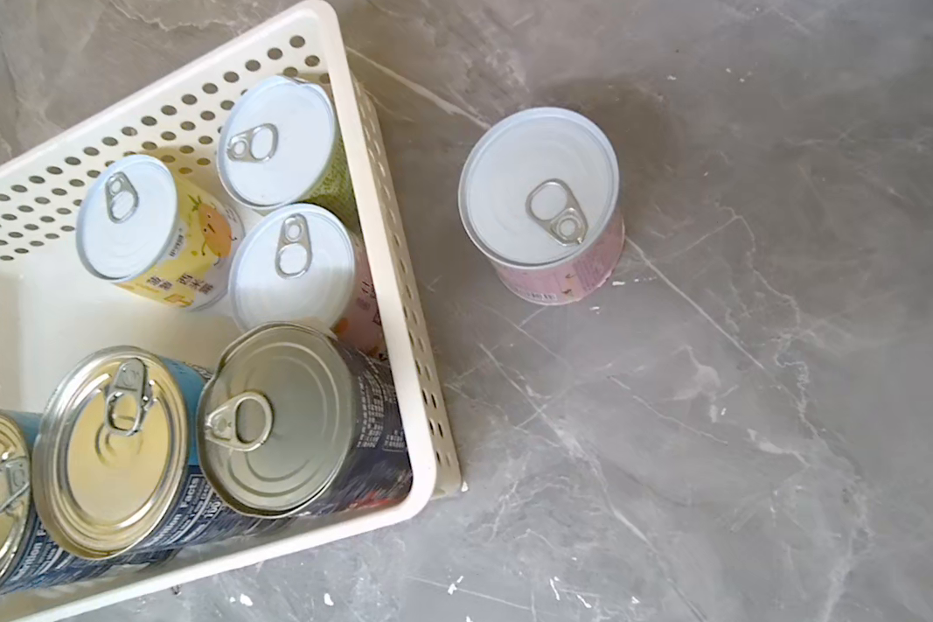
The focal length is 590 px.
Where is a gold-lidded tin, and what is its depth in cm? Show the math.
Location: (124, 493)
Edges: (93, 354), (158, 548)
Apparent size = √((158 - 93)² + (548 - 354)²) = 205 px
Physical size ≈ 8.9 cm
Depth = focal length · physical size / apparent size = 590 · 8.9 / 205 = 25.6 cm
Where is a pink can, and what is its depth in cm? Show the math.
Location: (538, 180)
Edges: (461, 214), (616, 199)
Apparent size = √((616 - 461)² + (214 - 199)²) = 156 px
Physical size ≈ 7.1 cm
Depth = focal length · physical size / apparent size = 590 · 7.1 / 156 = 26.9 cm
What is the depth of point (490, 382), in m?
0.32
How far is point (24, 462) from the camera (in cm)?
27.3
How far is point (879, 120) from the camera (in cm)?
29.3
